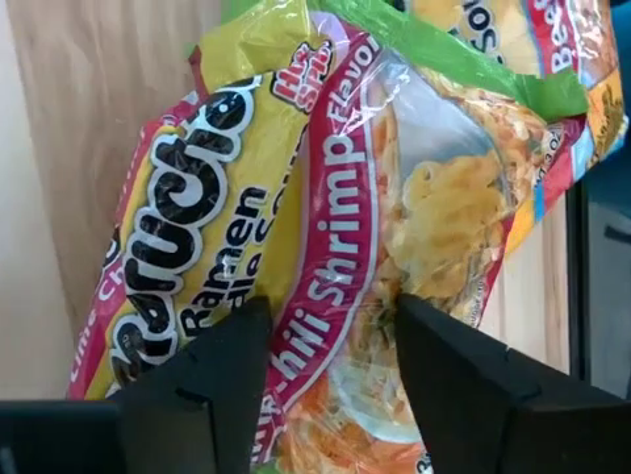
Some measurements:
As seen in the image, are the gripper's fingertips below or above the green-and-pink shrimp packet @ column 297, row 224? below
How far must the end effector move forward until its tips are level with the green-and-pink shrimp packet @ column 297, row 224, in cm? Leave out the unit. 0.6
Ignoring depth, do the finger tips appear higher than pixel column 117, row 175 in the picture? no
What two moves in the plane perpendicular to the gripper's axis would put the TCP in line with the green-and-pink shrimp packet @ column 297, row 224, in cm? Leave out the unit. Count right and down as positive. [-0.8, -2.2]
